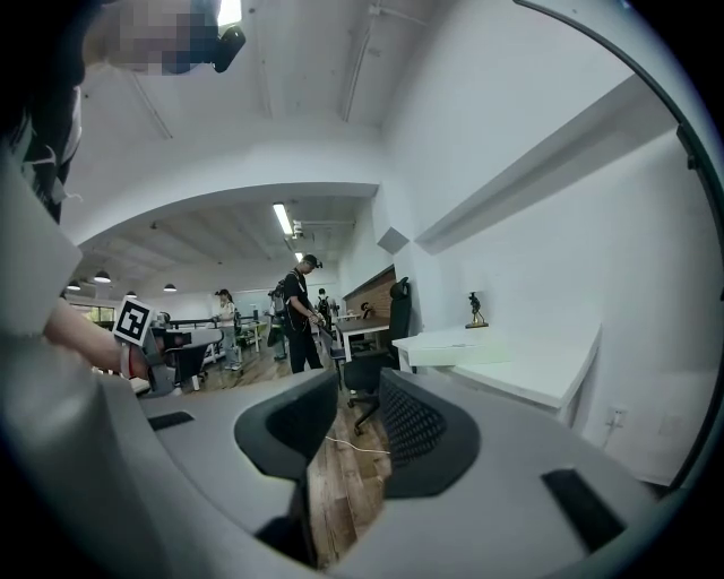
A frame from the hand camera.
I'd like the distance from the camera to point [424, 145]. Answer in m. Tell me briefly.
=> 1.03m, roughly.
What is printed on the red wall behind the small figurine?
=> The wall behind the figurine is white, not red, and nothing is visibly printed on it.
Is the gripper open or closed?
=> Open, with a gap between the fingers
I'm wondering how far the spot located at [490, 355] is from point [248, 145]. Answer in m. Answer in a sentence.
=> My estimate is 2.48m.
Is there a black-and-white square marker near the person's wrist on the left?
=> Yes, a square black-and-white marker is attached near the wrist on the left.
